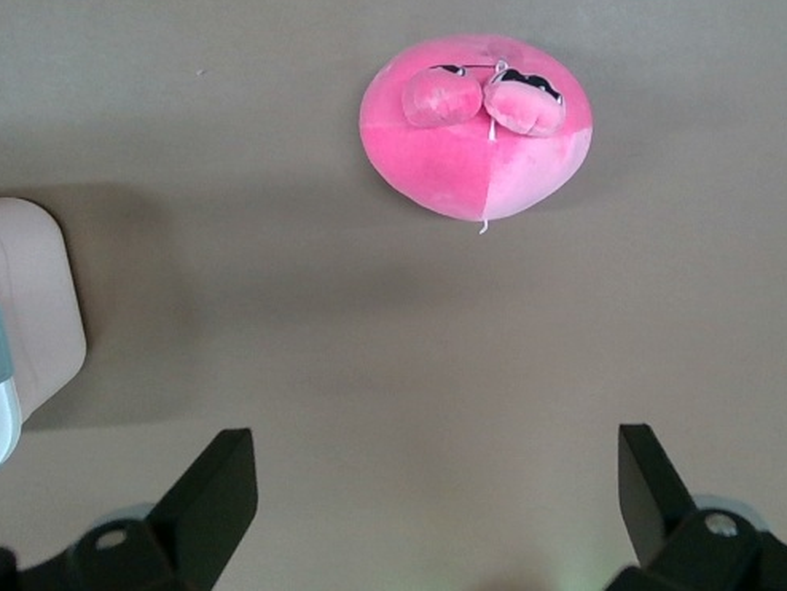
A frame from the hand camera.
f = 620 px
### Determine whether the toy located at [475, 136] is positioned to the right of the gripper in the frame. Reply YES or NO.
YES.

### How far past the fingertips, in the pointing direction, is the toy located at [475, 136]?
28.0 cm.

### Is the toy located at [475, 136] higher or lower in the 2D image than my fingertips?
Higher.

